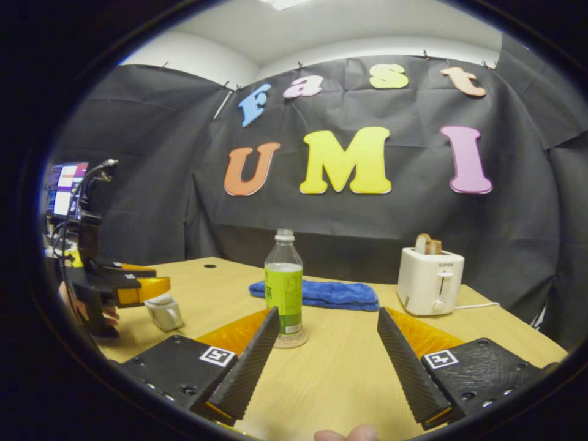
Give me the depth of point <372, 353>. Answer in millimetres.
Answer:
It's about 238 mm away.
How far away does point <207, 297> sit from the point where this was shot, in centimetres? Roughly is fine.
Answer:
Depth: 47 cm.
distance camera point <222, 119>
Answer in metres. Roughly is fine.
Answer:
1.28 m.
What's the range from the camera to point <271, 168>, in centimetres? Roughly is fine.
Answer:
That's 91 cm.
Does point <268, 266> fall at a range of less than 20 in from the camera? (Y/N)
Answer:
Y
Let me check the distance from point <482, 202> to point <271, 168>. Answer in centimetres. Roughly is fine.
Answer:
Approximately 89 cm.
